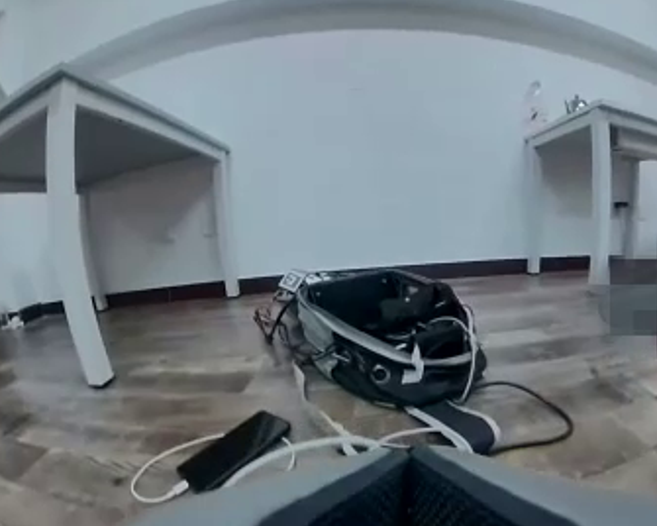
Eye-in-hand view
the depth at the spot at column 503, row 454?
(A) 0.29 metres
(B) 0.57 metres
(A) 0.29 metres

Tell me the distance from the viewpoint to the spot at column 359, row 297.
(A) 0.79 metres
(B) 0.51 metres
(A) 0.79 metres

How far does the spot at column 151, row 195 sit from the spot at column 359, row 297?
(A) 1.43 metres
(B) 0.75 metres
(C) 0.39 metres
(A) 1.43 metres

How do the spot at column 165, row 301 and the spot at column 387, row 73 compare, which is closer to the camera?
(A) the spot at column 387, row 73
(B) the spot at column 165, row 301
(A) the spot at column 387, row 73

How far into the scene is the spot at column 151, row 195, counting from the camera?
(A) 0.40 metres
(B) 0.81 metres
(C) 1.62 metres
(C) 1.62 metres

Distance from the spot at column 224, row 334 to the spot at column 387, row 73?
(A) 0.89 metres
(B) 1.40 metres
(B) 1.40 metres

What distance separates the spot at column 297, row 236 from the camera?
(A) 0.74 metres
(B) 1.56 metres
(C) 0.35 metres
(B) 1.56 metres

